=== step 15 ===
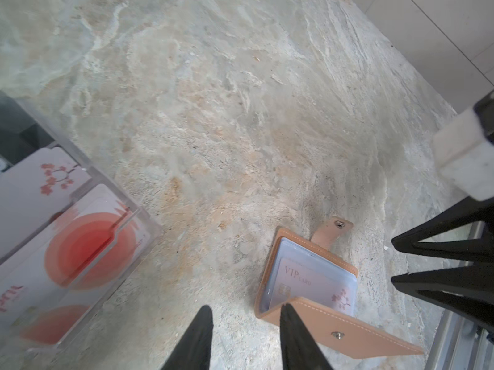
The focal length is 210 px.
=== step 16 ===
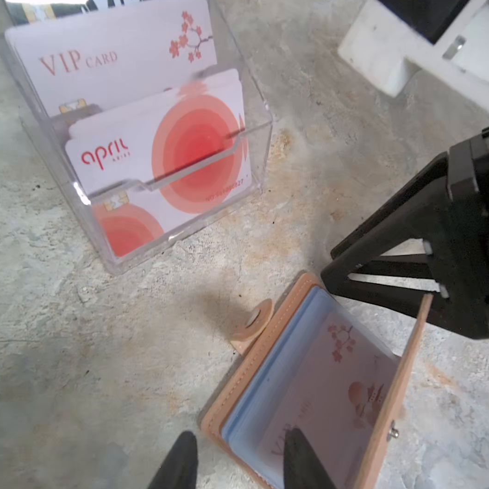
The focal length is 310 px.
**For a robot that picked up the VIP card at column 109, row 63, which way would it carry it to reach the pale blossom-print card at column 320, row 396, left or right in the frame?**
right

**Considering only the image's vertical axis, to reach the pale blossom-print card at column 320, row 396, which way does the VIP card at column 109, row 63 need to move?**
down

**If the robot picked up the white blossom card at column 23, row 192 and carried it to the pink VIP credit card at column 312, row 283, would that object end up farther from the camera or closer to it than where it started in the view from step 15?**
farther

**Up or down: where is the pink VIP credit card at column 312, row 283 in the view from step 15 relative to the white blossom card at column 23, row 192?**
down

